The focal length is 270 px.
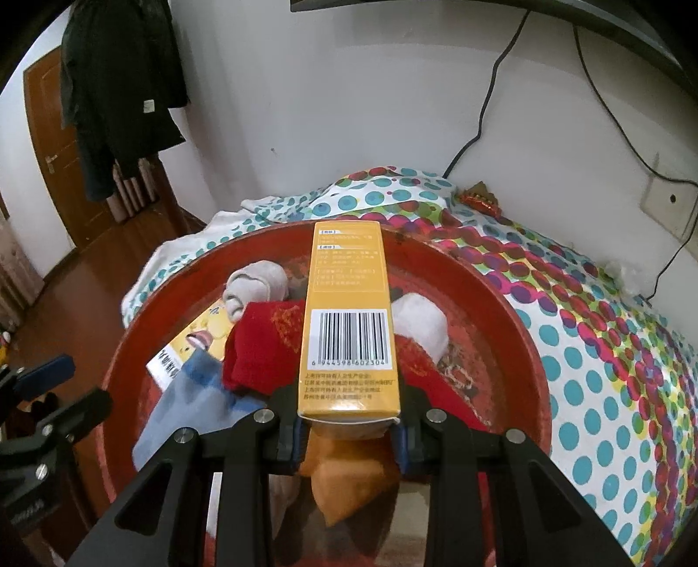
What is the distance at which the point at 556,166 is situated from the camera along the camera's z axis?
24.7cm

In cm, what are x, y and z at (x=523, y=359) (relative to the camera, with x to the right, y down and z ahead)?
(11.9, 5.1, 15.1)

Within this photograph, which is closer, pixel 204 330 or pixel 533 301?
pixel 204 330

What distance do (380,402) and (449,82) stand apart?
0.394 m

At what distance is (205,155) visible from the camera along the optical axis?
0.871m

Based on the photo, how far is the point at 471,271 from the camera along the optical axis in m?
0.202

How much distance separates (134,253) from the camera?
141.9cm

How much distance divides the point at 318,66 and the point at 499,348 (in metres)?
0.520

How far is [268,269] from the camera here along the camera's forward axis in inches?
8.51

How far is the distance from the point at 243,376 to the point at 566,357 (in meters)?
0.263

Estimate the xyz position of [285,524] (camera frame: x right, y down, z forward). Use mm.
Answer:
(-39, 144, 110)

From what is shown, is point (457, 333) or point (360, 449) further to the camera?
point (457, 333)

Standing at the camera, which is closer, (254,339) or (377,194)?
(254,339)

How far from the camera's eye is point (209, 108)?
671mm

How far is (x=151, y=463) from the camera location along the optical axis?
0.151 feet

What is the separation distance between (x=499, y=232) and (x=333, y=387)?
32.3 cm

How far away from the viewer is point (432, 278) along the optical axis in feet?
0.773

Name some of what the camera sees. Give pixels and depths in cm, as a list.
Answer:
- red tray [502,327]: 17.6 cm
- yellow box [349,323]: 8.6 cm
